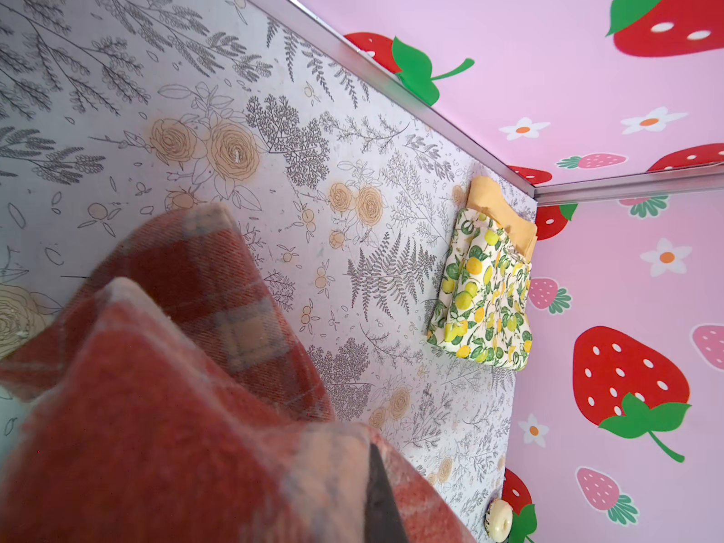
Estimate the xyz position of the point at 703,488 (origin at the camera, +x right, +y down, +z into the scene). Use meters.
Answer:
(0.542, 0.321, 0.476)

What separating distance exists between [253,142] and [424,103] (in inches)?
10.37

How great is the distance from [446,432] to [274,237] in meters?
0.399

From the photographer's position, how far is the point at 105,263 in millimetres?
193

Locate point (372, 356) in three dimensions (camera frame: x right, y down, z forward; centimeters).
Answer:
(1.1, 9.5, 35.6)

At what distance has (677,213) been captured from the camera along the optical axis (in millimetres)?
538

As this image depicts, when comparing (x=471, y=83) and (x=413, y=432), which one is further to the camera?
(x=413, y=432)

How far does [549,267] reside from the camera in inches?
26.60

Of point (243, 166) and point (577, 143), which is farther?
point (577, 143)

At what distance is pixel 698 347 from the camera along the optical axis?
0.499 m

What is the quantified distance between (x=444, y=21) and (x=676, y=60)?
0.763 feet

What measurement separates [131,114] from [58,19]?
5.0 cm

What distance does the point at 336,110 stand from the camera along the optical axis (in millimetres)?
303

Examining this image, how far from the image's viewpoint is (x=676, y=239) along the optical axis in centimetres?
53.4

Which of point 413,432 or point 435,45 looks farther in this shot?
point 413,432

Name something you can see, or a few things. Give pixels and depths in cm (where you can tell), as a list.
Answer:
- lemon-print skirt [483, 301]: 42.1 cm
- folded mustard skirt [502, 215]
- cloth [171, 400]

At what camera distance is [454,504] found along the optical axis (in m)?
0.509

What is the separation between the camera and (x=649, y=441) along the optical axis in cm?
52.7
